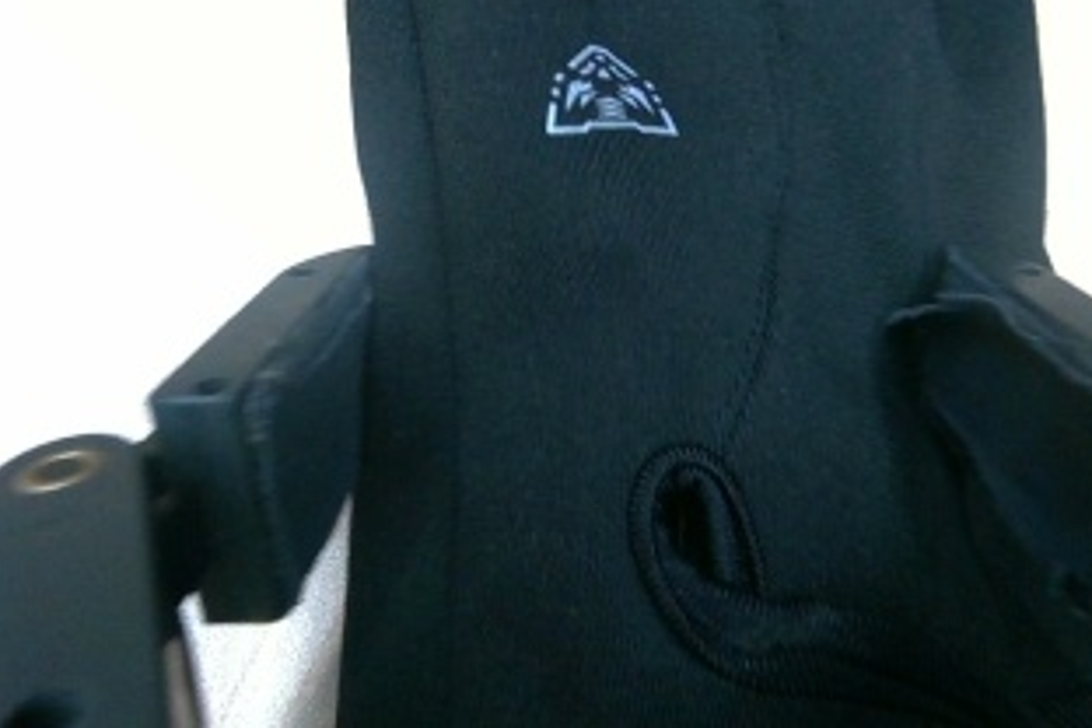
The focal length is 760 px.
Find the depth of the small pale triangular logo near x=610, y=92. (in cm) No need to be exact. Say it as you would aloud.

ten centimetres

